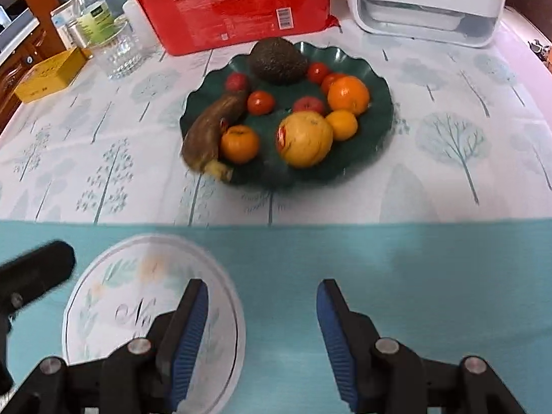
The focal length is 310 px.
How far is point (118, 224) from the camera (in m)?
0.322
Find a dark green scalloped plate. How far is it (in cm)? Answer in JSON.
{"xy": [378, 111], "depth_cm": 30.7}
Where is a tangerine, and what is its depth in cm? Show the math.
Pixel: (240, 145)
Opposite edges: (240, 124), (240, 164)
Apparent size = 164 - 124 = 40 px
Actual size ≈ 4.1 cm
Depth = focal length * actual size / apparent size = 310 * 4.1 / 40 = 31.8 cm
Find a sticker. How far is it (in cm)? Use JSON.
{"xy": [282, 138], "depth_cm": 27.6}
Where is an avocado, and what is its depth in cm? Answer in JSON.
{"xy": [278, 61], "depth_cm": 34.0}
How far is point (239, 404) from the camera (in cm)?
21.1
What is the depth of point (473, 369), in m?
0.060
